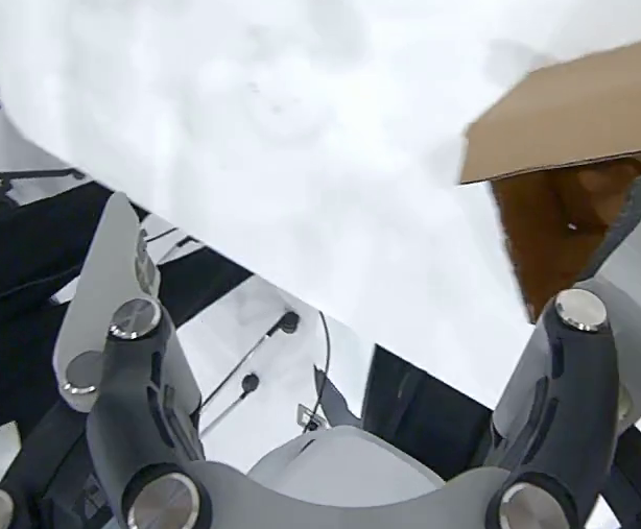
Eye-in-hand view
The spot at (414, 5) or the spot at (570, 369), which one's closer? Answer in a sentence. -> From the camera's viewpoint, the closer of the spot at (570, 369) and the spot at (414, 5) is the spot at (570, 369).
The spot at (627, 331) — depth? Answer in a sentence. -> The range from the camera to the spot at (627, 331) is 7.7 cm.
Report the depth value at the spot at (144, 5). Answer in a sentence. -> The distance from the camera to the spot at (144, 5) is 34.2 cm.
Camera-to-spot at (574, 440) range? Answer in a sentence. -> From the viewpoint of this photo, the spot at (574, 440) is 6.6 cm away.
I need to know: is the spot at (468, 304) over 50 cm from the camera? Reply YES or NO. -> NO
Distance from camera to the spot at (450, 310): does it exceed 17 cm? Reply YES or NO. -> YES
